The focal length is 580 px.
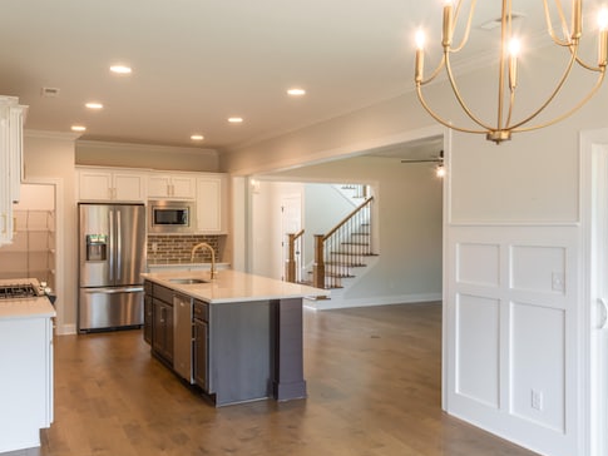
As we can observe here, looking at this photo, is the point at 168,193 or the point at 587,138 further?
the point at 168,193

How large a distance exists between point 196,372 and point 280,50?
2.64 m

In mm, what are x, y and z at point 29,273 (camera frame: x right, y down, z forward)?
(-3851, 643, 8180)

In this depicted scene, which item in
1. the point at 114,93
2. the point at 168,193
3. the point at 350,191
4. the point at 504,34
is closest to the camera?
the point at 504,34

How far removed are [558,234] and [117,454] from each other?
3024mm

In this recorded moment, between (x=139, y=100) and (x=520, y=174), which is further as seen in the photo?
(x=139, y=100)

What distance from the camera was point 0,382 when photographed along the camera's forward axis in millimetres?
3650

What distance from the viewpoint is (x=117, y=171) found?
8.00 metres

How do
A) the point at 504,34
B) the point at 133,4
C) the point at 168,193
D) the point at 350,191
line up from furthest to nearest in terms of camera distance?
the point at 350,191 → the point at 168,193 → the point at 133,4 → the point at 504,34

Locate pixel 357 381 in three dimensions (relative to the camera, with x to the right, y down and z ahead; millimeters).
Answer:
(491, 1399, 5259)

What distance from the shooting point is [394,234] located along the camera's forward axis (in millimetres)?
10192

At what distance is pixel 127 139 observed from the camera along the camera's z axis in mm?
8053

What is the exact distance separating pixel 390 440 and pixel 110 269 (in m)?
4.99

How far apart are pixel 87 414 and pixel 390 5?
3551mm

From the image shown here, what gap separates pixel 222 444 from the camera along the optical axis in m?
3.75

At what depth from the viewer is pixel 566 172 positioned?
3.47m

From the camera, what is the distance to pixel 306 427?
13.3 feet

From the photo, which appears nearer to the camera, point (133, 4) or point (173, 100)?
point (133, 4)

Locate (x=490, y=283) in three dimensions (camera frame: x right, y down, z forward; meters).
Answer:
(1.29, 0.39, 3.98)

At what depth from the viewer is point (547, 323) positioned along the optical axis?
11.7 feet

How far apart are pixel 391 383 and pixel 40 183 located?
503cm

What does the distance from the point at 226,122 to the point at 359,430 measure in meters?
3.93

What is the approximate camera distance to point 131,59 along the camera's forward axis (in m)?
4.17
